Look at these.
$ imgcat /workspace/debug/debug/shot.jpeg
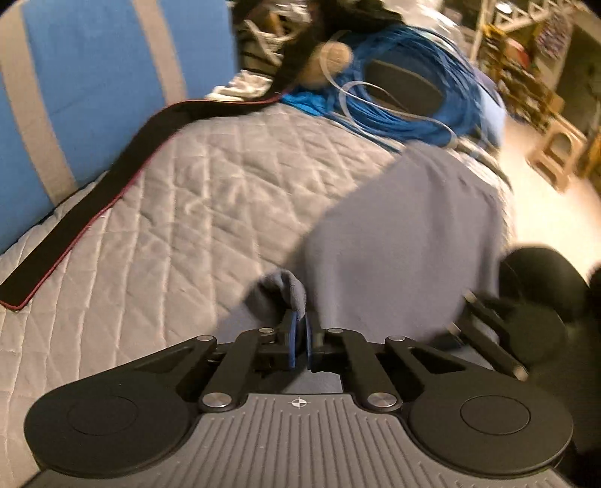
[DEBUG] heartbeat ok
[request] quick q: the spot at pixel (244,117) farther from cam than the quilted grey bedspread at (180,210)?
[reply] yep
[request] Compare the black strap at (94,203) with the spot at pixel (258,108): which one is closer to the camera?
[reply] the black strap at (94,203)
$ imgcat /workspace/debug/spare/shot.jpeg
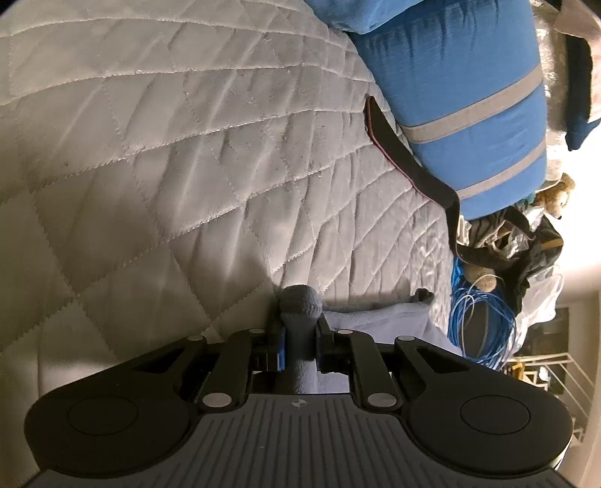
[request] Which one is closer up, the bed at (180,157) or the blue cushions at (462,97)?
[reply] the bed
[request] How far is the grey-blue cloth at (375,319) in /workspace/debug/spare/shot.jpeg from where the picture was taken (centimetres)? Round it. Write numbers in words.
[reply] twenty-three centimetres
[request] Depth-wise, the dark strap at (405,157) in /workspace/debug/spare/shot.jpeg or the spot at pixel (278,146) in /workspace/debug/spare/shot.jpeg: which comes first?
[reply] the spot at pixel (278,146) in /workspace/debug/spare/shot.jpeg
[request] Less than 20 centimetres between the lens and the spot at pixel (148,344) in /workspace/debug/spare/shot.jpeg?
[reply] yep
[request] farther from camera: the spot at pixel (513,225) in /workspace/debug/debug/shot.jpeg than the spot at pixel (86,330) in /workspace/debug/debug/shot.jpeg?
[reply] yep
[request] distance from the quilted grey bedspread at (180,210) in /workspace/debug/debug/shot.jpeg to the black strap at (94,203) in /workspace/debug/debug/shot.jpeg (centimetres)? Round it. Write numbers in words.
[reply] twelve centimetres
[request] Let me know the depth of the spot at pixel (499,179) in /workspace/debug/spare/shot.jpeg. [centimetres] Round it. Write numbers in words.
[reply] forty-nine centimetres
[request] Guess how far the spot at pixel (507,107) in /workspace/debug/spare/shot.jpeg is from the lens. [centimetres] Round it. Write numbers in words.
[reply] thirty-three centimetres
